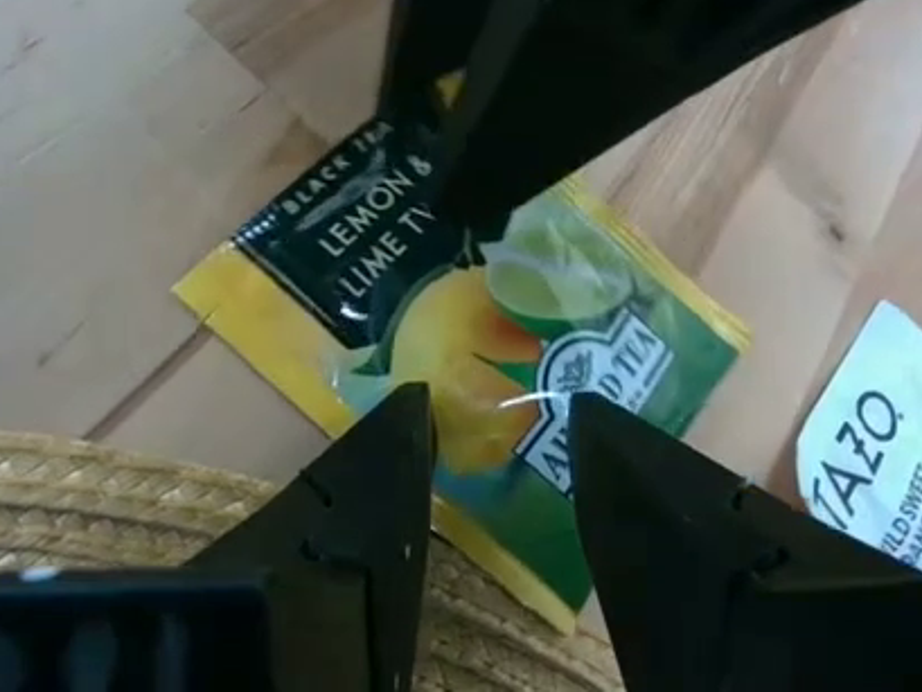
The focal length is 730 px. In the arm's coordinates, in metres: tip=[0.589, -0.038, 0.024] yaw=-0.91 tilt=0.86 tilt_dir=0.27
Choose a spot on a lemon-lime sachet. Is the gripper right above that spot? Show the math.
Lemon-lime sachet: at (476, 341)
Where the gripper would land: (504, 420)
Offset right in the image ≈ -0.009 m
Offset up in the image ≈ 0.008 m
Image right, in the arm's axes = (cos(yaw), sin(yaw)) = (cos(-0.91), sin(-0.91)) = (0.614, -0.790)
Image up, in the arm's axes = (-sin(yaw), cos(yaw)) = (0.790, 0.614)
Move = offset right · image right + offset up · image up = -0.009 · (0.614, -0.790) + 0.008 · (0.790, 0.614) = (0.001, 0.012) m
Target = tip + move = (0.589, -0.038) + (0.001, 0.012) = (0.590, -0.026) m
Distance to move = √(0.001² + 0.012²) = 0.012 m
Lined up (within 0.02 m)? 0.012 < 0.02, so yes
